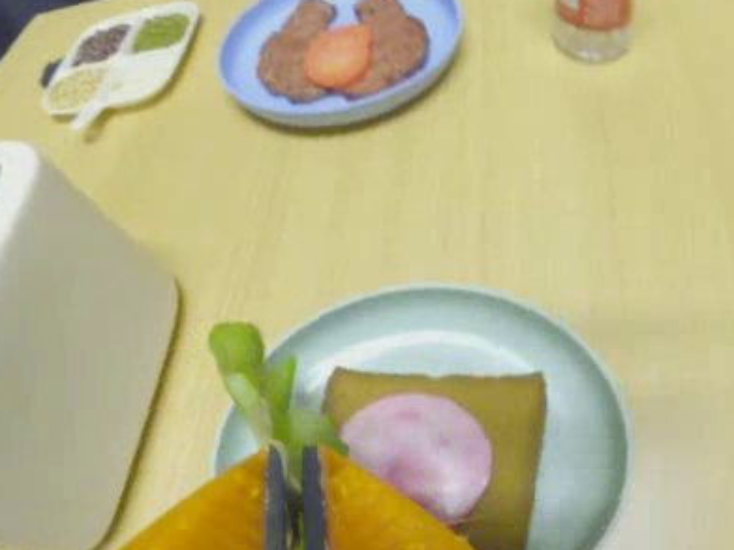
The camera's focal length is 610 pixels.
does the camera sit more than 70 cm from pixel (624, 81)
No

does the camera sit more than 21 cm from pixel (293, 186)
Yes

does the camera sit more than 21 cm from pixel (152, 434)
Yes

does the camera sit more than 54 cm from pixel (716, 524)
No

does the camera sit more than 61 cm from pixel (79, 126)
No

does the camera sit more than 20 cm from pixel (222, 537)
No

